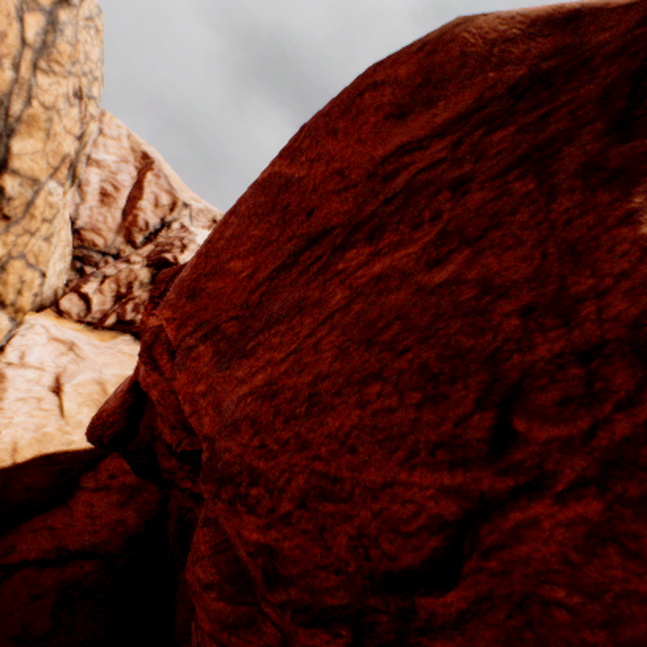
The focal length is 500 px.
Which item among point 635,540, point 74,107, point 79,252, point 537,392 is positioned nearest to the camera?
point 635,540

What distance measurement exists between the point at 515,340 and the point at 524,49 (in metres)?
3.31

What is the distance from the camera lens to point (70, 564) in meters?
18.3

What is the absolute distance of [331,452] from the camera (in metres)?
3.98

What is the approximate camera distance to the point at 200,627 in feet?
19.4

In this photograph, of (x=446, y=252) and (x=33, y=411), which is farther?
(x=33, y=411)

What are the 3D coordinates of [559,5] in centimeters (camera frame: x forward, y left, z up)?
(522, -232, 313)

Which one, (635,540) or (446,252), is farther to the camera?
(446,252)

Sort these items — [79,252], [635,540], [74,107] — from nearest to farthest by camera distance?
[635,540]
[74,107]
[79,252]

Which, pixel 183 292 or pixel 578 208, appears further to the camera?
pixel 183 292

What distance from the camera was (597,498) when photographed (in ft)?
9.72

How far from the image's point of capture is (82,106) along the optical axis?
23.7 metres

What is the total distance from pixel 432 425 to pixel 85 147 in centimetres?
2773

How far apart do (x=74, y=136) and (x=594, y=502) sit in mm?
27180

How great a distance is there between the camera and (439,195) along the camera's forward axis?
4564 millimetres

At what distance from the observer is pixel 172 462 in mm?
12012

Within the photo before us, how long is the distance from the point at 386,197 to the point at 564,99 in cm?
177

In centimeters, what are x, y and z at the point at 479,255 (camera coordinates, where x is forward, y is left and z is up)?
(400, -121, 52)

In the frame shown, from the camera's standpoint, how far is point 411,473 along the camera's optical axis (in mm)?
3570

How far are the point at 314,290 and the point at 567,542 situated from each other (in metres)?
2.96

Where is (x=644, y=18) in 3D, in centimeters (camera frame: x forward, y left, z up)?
(490, -295, 281)

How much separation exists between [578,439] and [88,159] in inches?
1769

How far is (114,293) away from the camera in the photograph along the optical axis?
95.0ft
